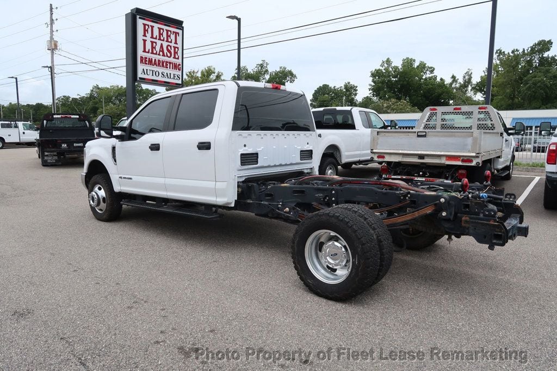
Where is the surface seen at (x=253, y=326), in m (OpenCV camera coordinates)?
(-0.20, 1.11, 3.30)

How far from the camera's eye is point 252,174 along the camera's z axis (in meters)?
5.20

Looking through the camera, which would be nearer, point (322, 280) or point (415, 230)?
point (322, 280)

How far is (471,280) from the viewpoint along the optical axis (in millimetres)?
4262

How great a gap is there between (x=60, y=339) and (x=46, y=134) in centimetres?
1495

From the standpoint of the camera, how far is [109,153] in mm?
6582

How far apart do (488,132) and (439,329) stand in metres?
5.94

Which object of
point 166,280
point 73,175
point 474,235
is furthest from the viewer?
point 73,175

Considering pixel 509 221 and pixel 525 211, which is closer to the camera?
pixel 509 221

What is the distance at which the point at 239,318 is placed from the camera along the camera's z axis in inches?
135

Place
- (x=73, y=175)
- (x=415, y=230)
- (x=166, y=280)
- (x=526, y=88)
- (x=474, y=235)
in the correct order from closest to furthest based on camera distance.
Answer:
(x=474, y=235)
(x=166, y=280)
(x=415, y=230)
(x=73, y=175)
(x=526, y=88)

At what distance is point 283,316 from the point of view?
346cm

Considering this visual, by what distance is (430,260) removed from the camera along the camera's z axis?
490cm

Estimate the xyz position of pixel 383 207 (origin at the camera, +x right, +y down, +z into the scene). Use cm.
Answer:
(111, 23, 440)

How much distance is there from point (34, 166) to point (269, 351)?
16.5 metres

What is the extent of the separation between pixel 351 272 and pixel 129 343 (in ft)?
6.04

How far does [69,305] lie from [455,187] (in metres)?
4.05

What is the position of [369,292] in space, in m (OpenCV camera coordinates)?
(0.86, 1.01, 3.96)

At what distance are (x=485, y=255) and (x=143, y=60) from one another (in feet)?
31.1

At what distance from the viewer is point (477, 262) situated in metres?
4.84

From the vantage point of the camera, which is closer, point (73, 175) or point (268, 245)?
point (268, 245)

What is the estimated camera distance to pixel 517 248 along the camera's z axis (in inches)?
211

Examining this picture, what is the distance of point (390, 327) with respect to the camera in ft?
10.7
